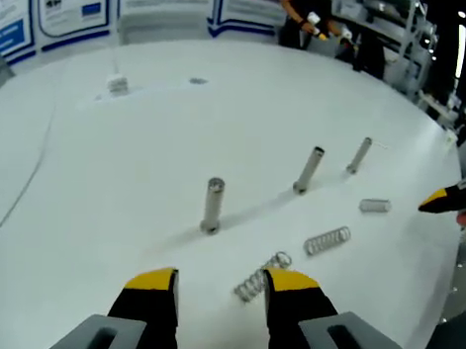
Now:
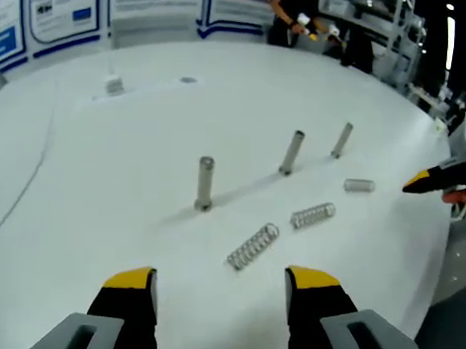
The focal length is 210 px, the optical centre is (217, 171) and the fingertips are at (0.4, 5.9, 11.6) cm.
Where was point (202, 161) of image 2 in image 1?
[211, 183]
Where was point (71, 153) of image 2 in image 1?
[70, 158]
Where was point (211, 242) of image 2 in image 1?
[217, 268]
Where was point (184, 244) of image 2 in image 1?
[188, 270]
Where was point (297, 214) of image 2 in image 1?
[311, 239]
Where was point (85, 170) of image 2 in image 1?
[83, 179]
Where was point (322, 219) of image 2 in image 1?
[336, 245]
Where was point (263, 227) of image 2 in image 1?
[274, 256]
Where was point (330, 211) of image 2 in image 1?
[345, 235]
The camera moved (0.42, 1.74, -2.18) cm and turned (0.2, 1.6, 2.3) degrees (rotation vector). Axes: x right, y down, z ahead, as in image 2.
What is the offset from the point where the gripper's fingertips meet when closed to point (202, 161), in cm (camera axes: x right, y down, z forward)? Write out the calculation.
Match in image 1: (211, 183)
Lens distortion: small
With the camera's turn undone = (211, 183) rotated by (-0.2, -1.6, -2.3) degrees = (206, 184)
Parallax in y = 184 − 161 = 23 px
Pixels from centre = 184 − 171 = 13 px
Depth = (focal length × move down − pixels from centre × move ahead) ÷ parallax = (210 × 1.74 − 13 × (-2.18)) ÷ 23 = (365.4 − (-28.34)) ÷ 23 = 393.74 ÷ 23 = 17.1 cm
Right of the camera = (x − centre x) × depth ÷ focal length = (202 − 217) × 17.1 ÷ 210 = -1.2 cm
Down from the camera = (y − centre y) × depth ÷ focal length = (161 − 171) × 17.1 ÷ 210 = -0.8 cm
Offset = (right, down, depth) − fingertips = (-1.2, -0.8, 17.1) − (0.4, 5.9, 11.6) = (-1.6, -6.7, 5.5) cm
Would the fingertips close on that exact spot? no
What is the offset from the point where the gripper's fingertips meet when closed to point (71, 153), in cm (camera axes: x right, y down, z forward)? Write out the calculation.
Match in image 1: (70, 158)
Lens distortion: too large to triangulate
Depth ≈ 23.8 cm
Right of the camera ≈ -20.0 cm
Down from the camera ≈ -2.5 cm
Offset = (right, down, depth) − fingertips = (-20.0, -2.5, 23.8) − (0.4, 5.9, 11.6) = (-20.4, -8.4, 12.2) cm
Would the fingertips close on that exact spot? no
